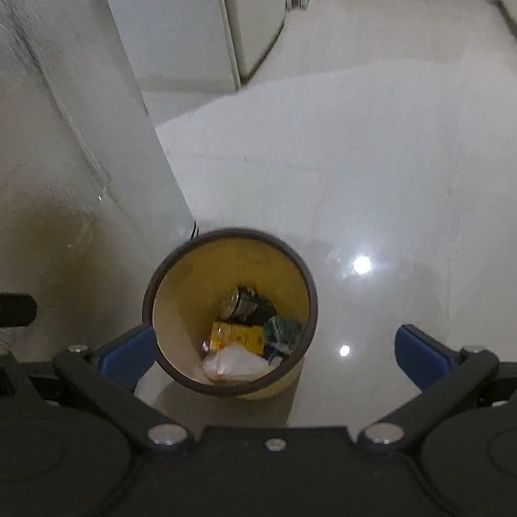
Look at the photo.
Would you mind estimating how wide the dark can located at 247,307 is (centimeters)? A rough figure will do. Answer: about 7 centimeters
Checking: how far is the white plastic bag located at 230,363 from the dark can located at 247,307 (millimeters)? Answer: about 110 millimeters
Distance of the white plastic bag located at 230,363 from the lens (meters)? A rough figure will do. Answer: about 0.59 meters
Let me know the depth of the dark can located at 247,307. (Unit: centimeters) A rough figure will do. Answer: about 66 centimeters
